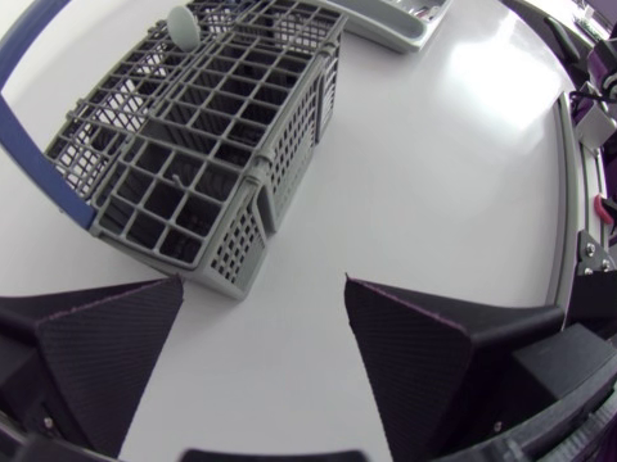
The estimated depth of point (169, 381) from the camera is 19cm.
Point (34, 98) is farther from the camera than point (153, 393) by 12cm.
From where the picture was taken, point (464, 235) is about 25cm away.
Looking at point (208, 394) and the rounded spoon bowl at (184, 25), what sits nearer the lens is the rounded spoon bowl at (184, 25).
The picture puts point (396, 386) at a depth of 7cm.
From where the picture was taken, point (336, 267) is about 23cm away.
